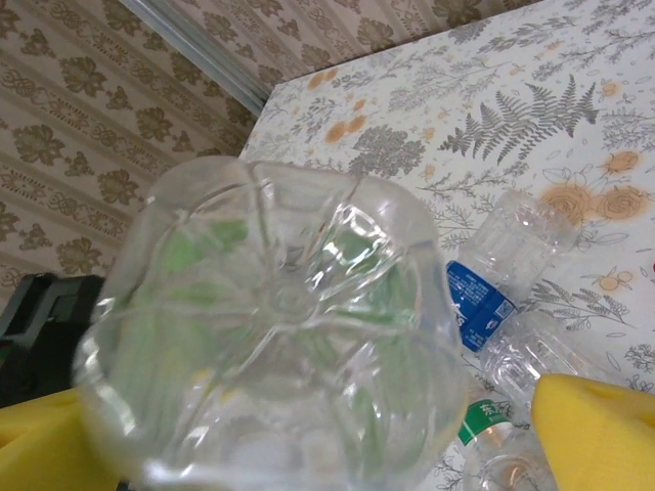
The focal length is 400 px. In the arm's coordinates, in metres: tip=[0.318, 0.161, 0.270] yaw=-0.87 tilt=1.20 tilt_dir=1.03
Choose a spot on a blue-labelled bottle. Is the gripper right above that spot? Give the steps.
Blue-labelled bottle: at (494, 273)
Going straight down, the gripper lands at: (588, 484)
Offset right in the image ≈ -0.010 m
Offset up in the image ≈ 0.148 m
Image right, in the arm's axes = (cos(yaw), sin(yaw)) = (cos(-0.87), sin(-0.87)) = (0.645, -0.764)
Image up, in the arm's axes = (-sin(yaw), cos(yaw)) = (0.764, 0.645)
Move = offset right × image right + offset up × image up = -0.010 × (0.645, -0.764) + 0.148 × (0.764, 0.645) = (0.107, 0.103) m
Target = tip + move = (0.318, 0.161) + (0.107, 0.103) = (0.425, 0.264) m
Distance to move = √(0.107² + 0.103²) = 0.149 m
Lined up (within 0.02 m)? 0.149 ≥ 0.02, so no
